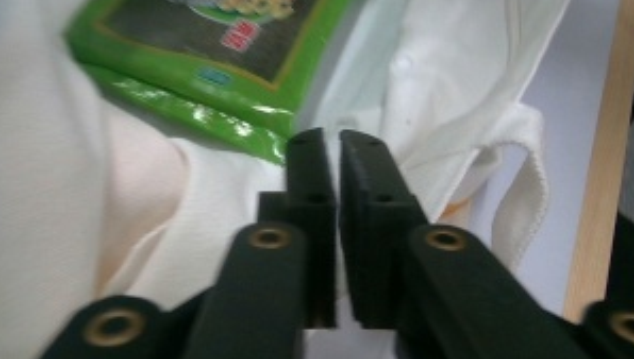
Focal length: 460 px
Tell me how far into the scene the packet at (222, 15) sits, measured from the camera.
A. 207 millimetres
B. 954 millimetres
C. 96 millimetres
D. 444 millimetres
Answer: A
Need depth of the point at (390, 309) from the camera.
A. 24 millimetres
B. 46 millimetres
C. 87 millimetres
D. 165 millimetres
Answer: C
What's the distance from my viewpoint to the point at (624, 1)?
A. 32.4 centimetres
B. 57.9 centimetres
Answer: A
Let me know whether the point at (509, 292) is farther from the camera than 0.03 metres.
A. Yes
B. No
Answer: A
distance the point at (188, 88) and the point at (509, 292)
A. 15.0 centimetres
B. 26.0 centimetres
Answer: A
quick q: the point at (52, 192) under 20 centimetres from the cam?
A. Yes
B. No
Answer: A
